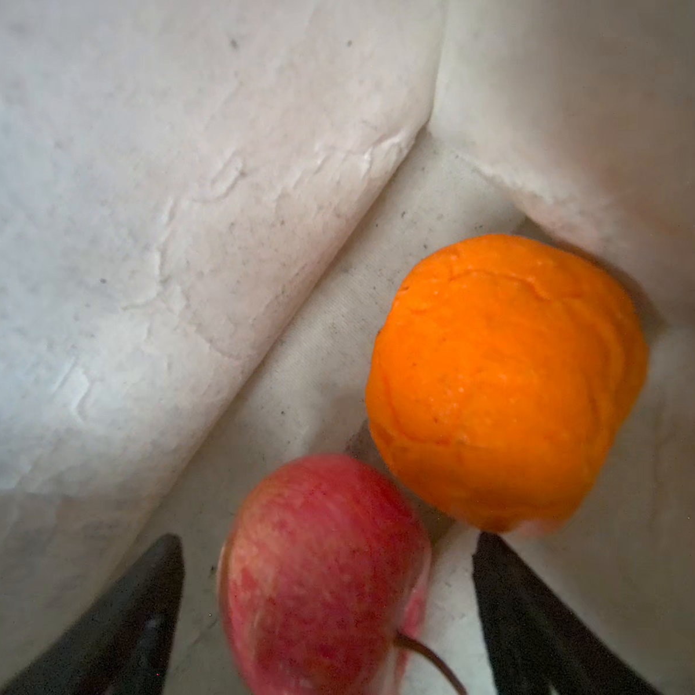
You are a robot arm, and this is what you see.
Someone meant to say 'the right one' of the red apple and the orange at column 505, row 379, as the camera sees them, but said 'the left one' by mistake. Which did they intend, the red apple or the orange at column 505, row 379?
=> the orange
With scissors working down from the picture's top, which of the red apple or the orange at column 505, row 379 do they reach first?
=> the orange
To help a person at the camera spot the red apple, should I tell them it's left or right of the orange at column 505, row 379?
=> left
